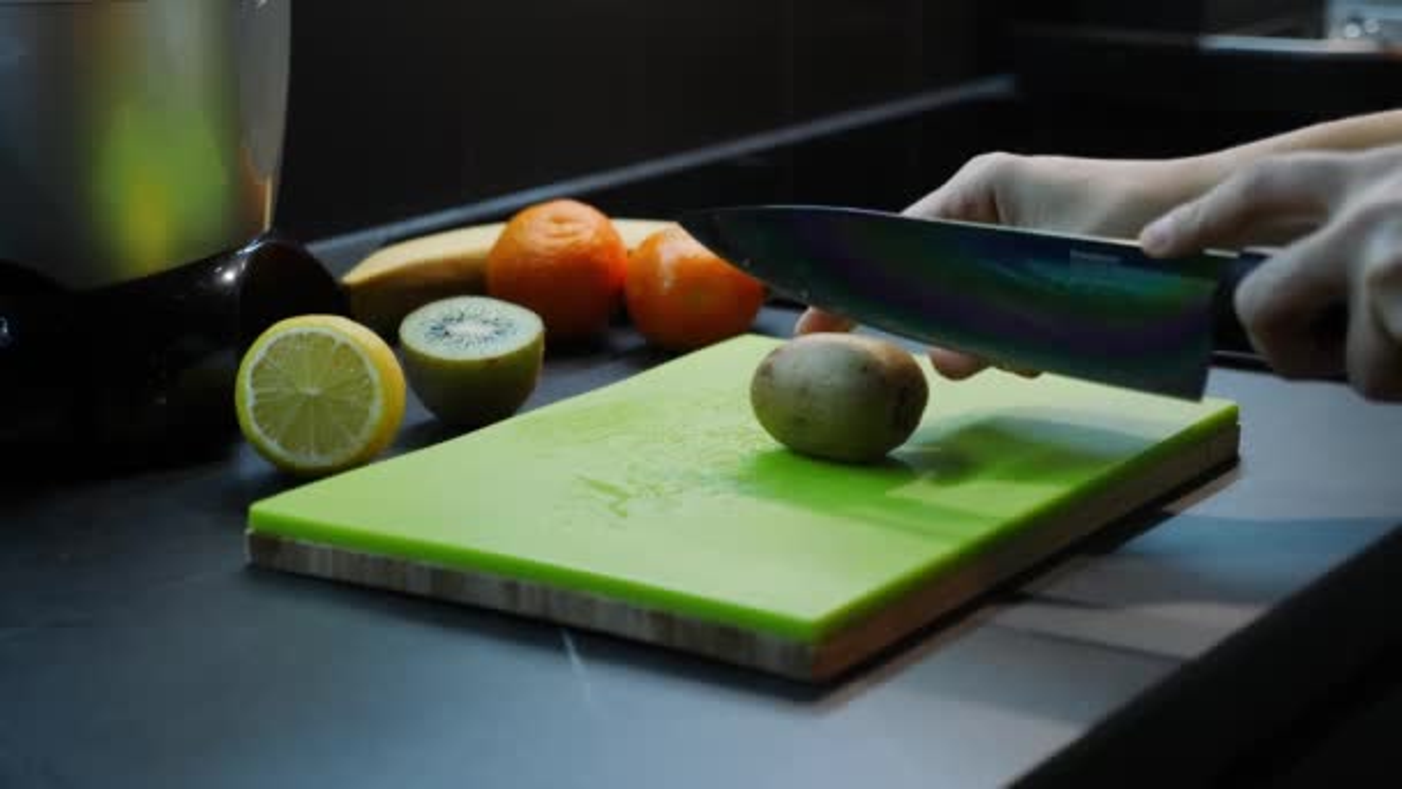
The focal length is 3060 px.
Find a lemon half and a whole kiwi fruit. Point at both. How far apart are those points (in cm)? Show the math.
Lemon half: at (319, 395), depth ≈ 109.7 cm
Whole kiwi fruit: at (840, 395), depth ≈ 105.1 cm
Gap in the image plane ≈ 18.5 cm
Depth gap = 109.7 - 105.1 = 4.6 cm
Straight-line distance = sqrt(gap in the image plane^2 + depth gap^2) = sqrt(18.5^2 + 4.6^2) = 19.1 cm
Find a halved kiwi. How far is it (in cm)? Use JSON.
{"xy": [471, 358], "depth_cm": 115.1}
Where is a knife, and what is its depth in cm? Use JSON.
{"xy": [997, 289], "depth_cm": 107.1}
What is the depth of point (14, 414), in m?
1.086
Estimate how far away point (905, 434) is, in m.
1.066
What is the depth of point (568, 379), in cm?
123.9
